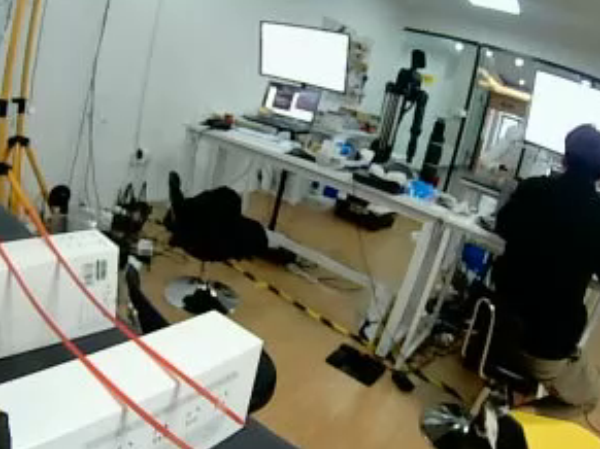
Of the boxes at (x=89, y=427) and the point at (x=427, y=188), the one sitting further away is the point at (x=427, y=188).
